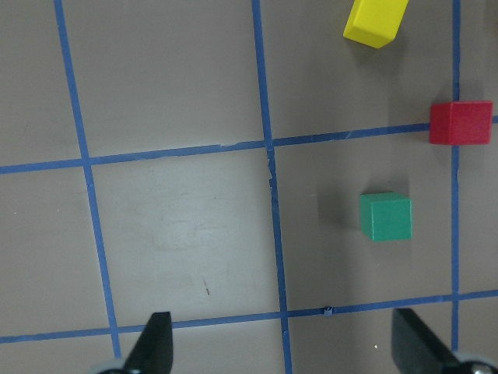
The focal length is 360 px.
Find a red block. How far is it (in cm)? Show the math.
Location: (459, 122)
Edge pixels: (461, 101), (461, 144)
Apparent size = 144 - 101 = 43 px
Physical size ≈ 4.9 cm
Distance = focal length · physical size / apparent size = 360 · 4.9 / 43 = 41.0 cm
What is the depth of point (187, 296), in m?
0.499
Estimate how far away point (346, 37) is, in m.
0.437
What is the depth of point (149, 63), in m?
0.449
